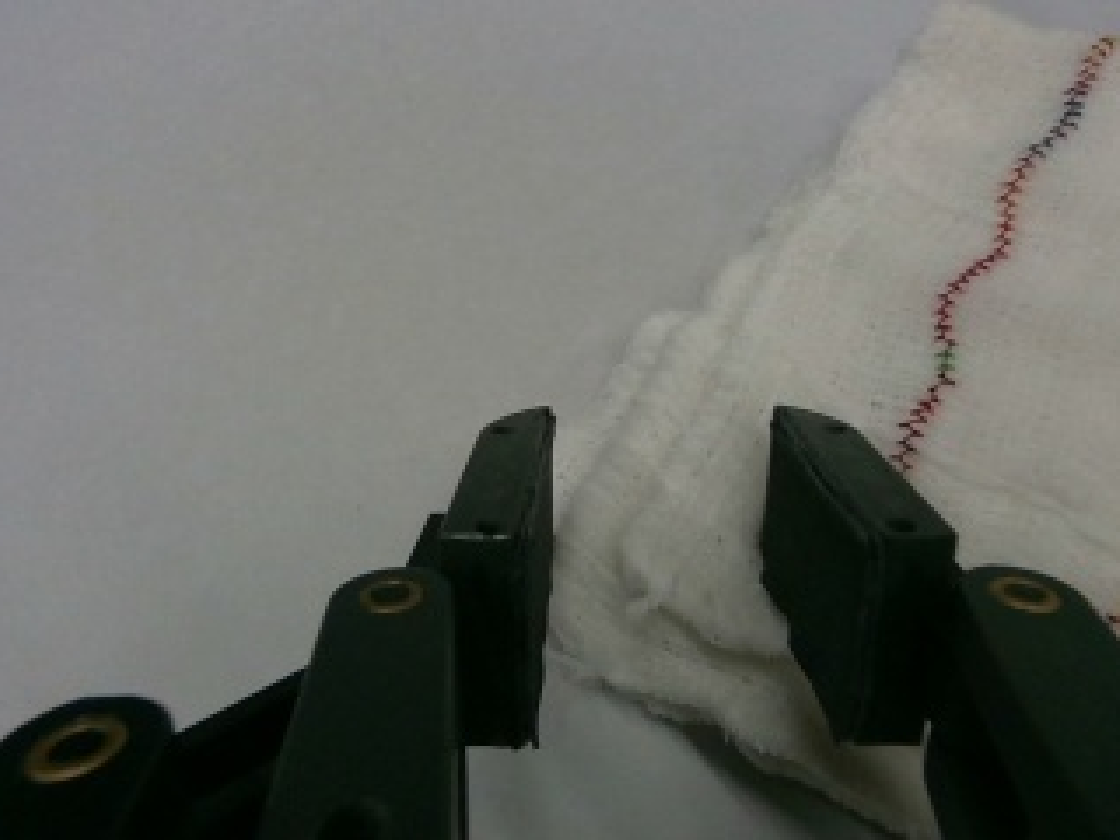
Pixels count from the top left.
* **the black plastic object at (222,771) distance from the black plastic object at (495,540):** 3.3 centimeters
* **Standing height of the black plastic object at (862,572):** 3.9 centimeters
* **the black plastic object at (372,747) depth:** 5.8 centimeters
